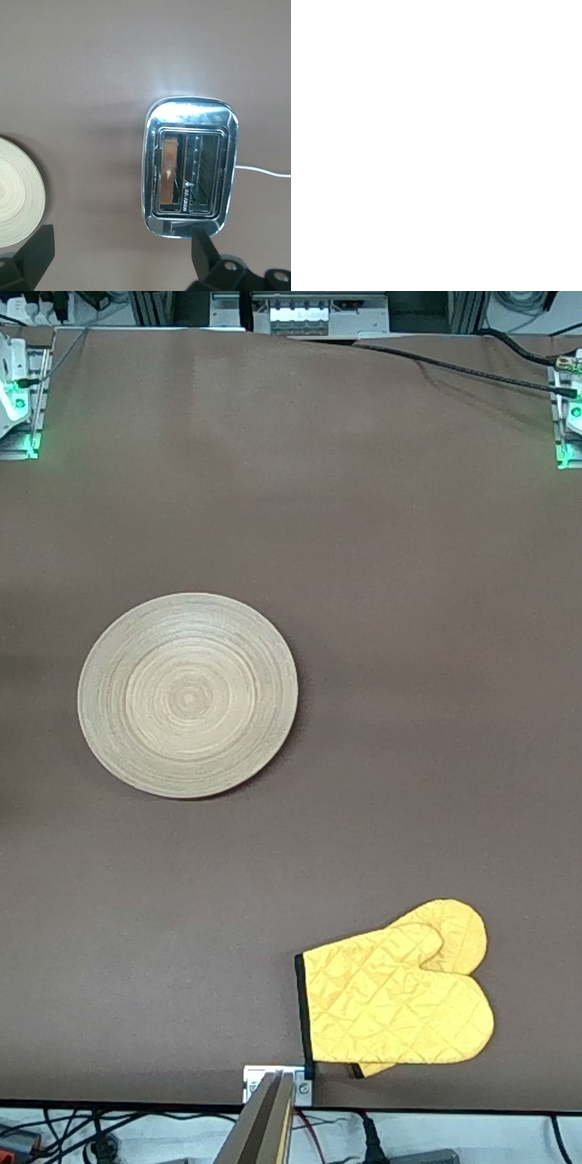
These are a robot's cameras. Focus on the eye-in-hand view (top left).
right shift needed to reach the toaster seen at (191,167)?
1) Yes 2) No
1
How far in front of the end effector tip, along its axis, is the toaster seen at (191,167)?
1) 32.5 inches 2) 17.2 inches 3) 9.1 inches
3
